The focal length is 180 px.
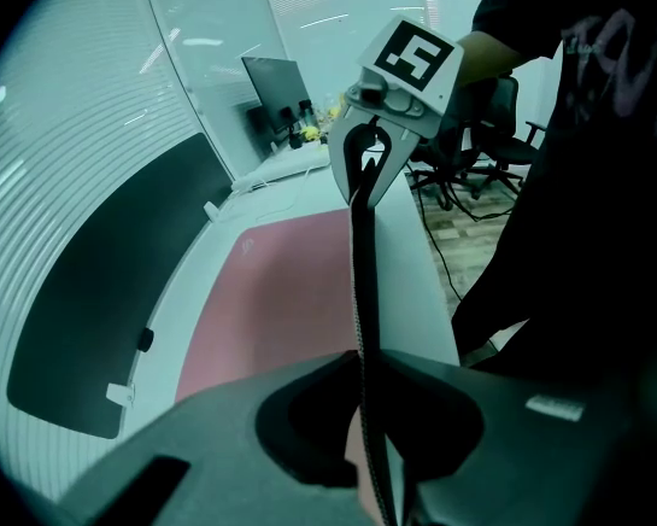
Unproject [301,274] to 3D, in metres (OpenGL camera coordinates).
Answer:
(-0.040, -0.017, -0.277)

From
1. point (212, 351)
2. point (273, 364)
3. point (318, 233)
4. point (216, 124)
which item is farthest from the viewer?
point (216, 124)

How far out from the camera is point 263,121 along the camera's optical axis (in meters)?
0.773

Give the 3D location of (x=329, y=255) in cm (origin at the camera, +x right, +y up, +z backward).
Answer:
(0.2, 1.2, -28.5)

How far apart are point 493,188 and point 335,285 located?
1.873 metres

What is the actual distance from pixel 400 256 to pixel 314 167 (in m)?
0.416

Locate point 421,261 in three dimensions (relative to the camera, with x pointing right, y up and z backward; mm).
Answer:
(125, 3, -227)

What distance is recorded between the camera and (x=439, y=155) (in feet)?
3.252

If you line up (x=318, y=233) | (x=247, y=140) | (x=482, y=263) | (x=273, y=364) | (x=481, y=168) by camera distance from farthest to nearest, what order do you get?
(x=481, y=168) > (x=482, y=263) > (x=247, y=140) > (x=318, y=233) > (x=273, y=364)

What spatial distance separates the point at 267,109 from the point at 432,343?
0.922 m

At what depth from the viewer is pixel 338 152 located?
0.186m

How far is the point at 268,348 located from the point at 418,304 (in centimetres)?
19.4

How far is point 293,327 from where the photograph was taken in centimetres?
22.7

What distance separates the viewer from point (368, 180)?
0.663 ft

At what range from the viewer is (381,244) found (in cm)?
26.7

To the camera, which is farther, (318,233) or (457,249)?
(457,249)

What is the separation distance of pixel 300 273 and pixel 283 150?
854 mm

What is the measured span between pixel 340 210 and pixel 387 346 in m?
0.264

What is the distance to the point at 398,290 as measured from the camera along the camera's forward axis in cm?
21.3

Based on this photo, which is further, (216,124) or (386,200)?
(216,124)

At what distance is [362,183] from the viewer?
0.665 feet

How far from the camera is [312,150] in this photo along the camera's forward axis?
0.604m

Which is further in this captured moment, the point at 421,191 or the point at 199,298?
the point at 421,191
